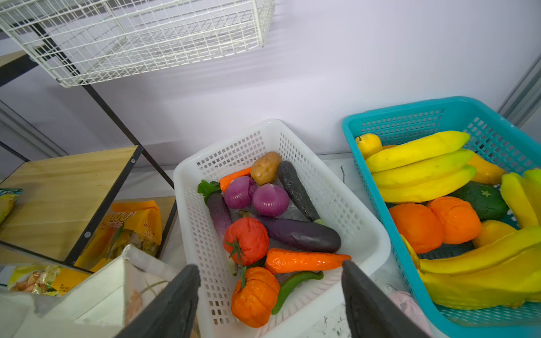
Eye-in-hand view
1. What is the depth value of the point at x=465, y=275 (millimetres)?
257 millimetres
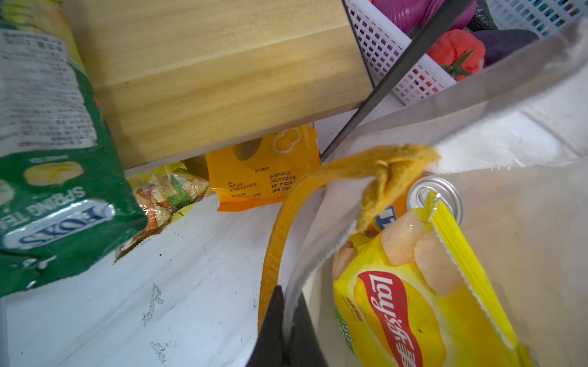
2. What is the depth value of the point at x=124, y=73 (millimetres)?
127 millimetres
